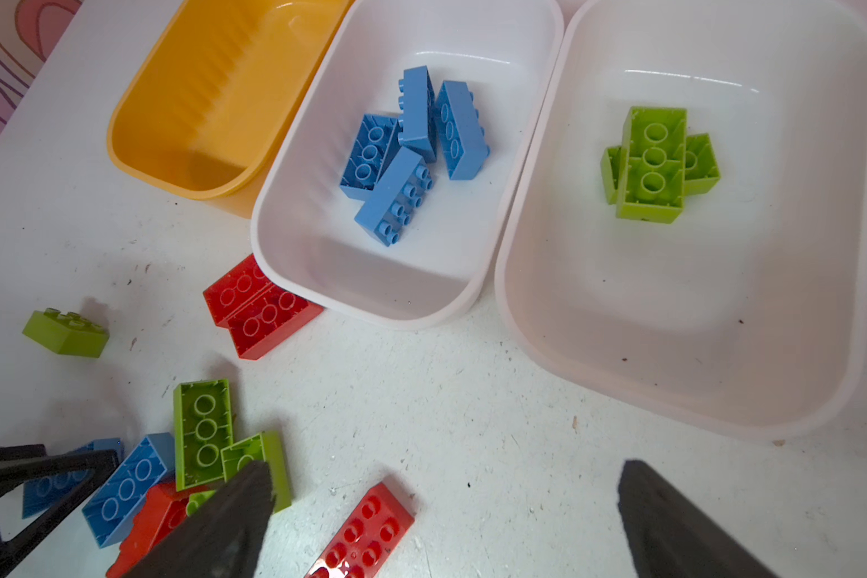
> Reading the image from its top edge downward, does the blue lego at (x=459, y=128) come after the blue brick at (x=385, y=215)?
no
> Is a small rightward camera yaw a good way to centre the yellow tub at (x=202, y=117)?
no
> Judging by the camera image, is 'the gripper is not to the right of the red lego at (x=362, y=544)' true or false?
false
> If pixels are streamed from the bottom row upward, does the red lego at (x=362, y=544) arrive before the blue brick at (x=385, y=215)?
yes
